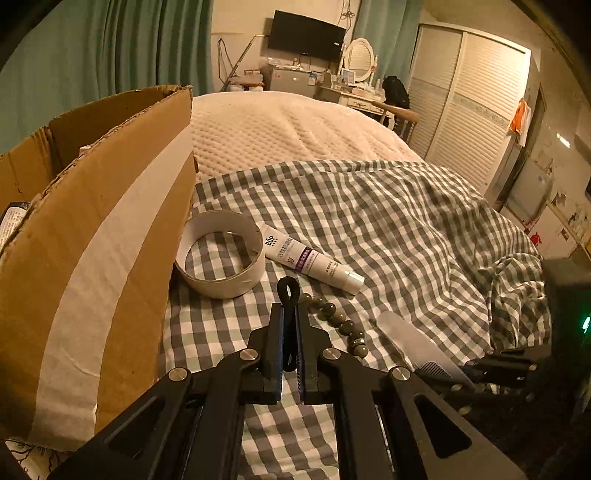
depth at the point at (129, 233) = 0.088m
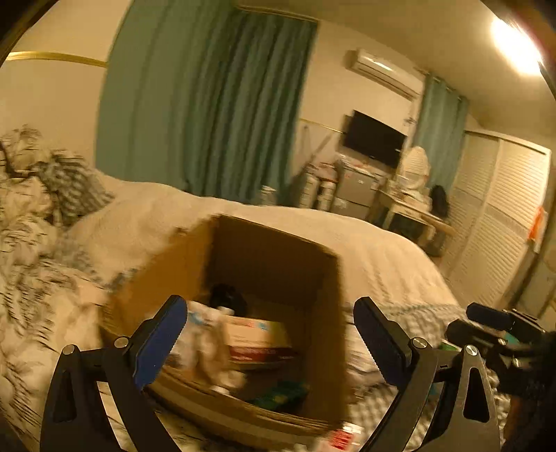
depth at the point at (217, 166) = 2.363m
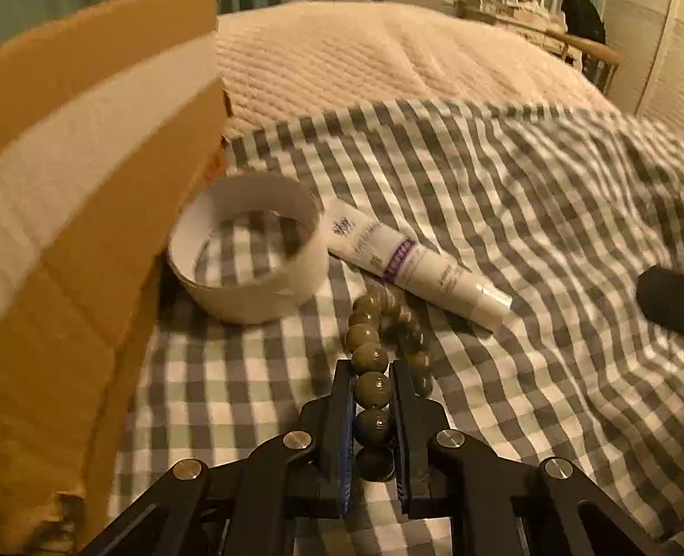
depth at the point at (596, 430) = 0.124m
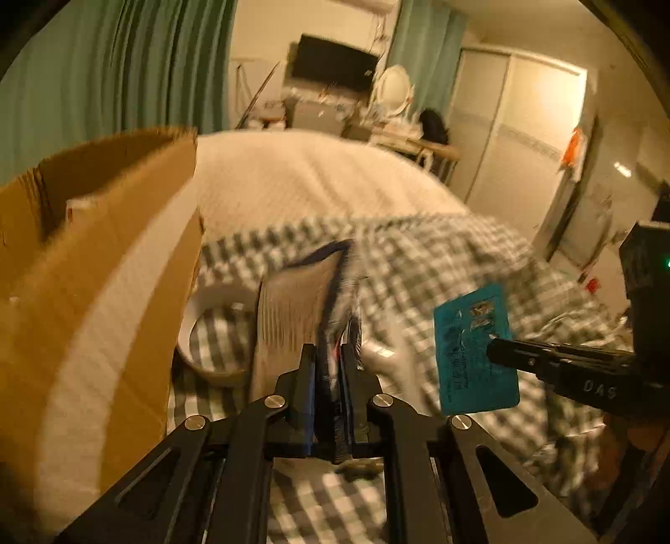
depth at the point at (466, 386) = 0.166m
